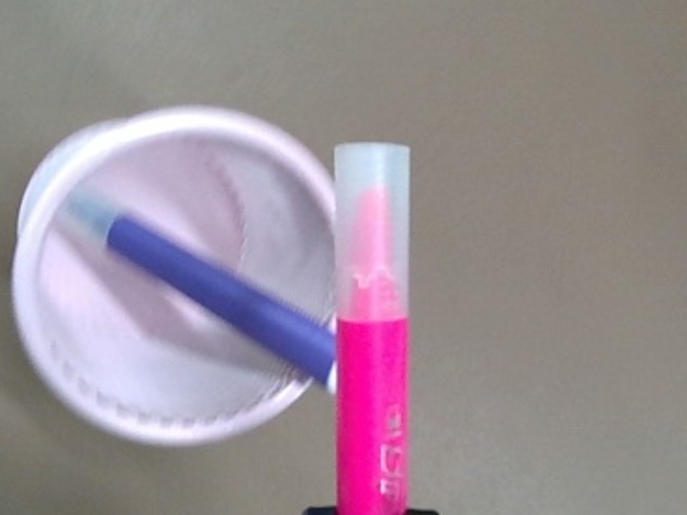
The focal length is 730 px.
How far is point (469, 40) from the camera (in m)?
0.338
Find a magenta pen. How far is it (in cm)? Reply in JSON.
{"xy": [374, 402], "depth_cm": 14.0}
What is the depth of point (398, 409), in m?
0.143
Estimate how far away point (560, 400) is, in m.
0.417
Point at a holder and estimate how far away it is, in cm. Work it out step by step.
Location: (83, 383)
Endpoints: (173, 109), (173, 445)
Apparent span = 445 - 109 = 336 px
Physical span: about 9.1 cm
Distance = focal length * physical span / apparent span = 730 * 9.1 / 336 = 19.8 cm
